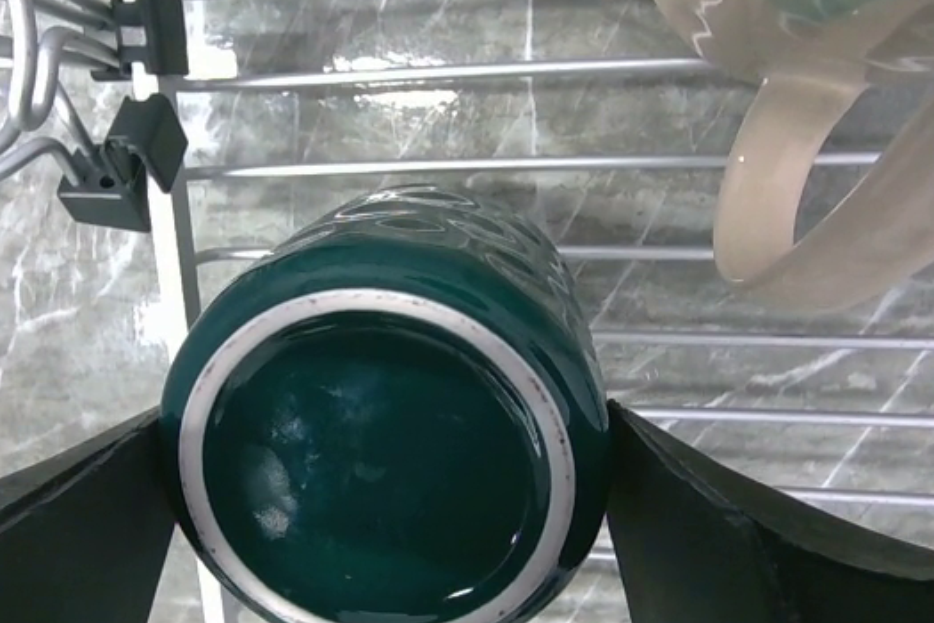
* **approach-axis distance from the jaw tips to the cream mug at pixel <819, 6>:** 1.0 inches.
* **end effector tip to the glossy dark teal ceramic mug at pixel <385, 412> distance:** 1.4 inches.
* **the cream mug at pixel <819, 6> horizontal offset from tool tip:** Right: 2.6 inches.
